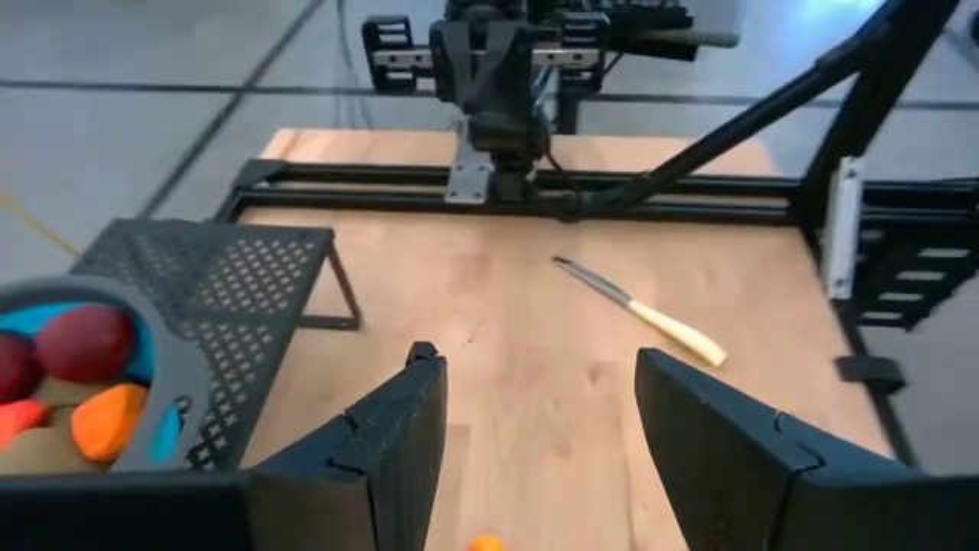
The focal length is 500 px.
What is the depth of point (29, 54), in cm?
288.1
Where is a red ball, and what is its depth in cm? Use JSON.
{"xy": [86, 339], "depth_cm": 27.3}
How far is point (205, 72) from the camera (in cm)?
267.2
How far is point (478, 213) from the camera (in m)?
0.640
